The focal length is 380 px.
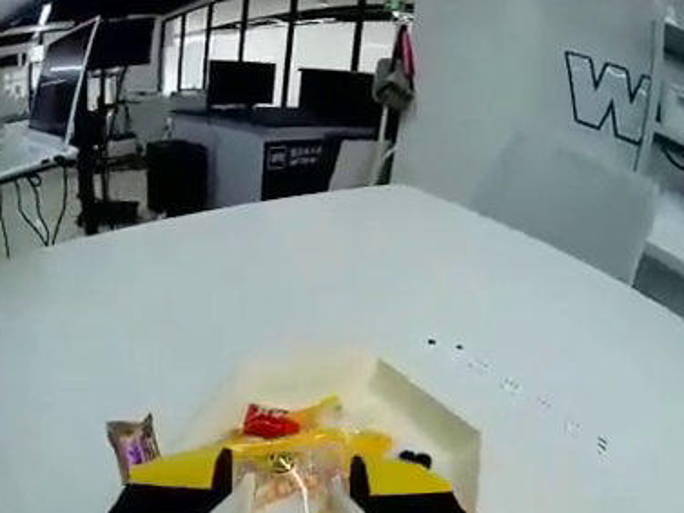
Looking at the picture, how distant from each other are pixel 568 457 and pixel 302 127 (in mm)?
2118

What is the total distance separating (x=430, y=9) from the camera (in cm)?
211.3

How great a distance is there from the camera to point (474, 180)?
2301 millimetres

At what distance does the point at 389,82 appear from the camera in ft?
7.475

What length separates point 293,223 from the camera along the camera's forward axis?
67.8cm

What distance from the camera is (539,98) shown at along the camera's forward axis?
1.968m

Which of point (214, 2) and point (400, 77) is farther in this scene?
point (214, 2)

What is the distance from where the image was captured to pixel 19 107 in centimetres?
356.4

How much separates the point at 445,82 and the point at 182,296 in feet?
7.566

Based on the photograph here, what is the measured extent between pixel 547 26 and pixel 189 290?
8.099 ft

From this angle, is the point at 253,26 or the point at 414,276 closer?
the point at 414,276

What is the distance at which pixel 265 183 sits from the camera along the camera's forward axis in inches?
83.19

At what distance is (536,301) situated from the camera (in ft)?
1.819

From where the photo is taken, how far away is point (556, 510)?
0.740 ft

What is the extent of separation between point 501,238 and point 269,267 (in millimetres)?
547

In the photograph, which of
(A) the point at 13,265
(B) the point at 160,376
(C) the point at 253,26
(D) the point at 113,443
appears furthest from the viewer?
(C) the point at 253,26

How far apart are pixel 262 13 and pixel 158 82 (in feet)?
6.009

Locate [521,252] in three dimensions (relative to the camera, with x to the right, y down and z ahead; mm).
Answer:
(385, -12, 753)

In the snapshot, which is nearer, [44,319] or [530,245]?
[44,319]

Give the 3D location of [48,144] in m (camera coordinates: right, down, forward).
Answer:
(-0.541, -0.227, 0.540)

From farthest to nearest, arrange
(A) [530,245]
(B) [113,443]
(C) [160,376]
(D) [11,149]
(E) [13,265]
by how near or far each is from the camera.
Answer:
(A) [530,245] → (D) [11,149] → (E) [13,265] → (C) [160,376] → (B) [113,443]

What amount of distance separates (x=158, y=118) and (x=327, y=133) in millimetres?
2732

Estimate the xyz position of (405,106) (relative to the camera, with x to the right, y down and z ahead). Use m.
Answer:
(0.445, -0.998, 2.391)
